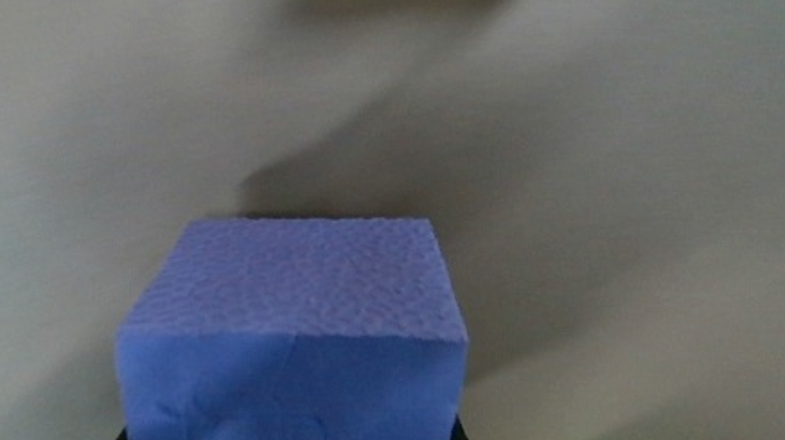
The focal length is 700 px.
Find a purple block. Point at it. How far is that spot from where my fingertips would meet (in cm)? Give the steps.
Where the fingertips would meet: pixel (299, 406), depth: about 16.4 cm
Purple block: pixel (291, 349), depth: about 11.4 cm
Ahead = object depth - fingertip depth = 11.4 - 16.4 = -5.0 cm
Right of the fingertips: about 0.2 cm
Down from the fingertips: about -2.8 cm
Total distance = sqrt(ahead^2 + right^2 + down^2) = sqrt((-5.0)^2 + 0.2^2 + (-2.8)^2) = 5.7 cm
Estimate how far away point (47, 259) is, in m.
0.186
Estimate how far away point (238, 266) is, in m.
0.140
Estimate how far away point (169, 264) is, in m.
0.141
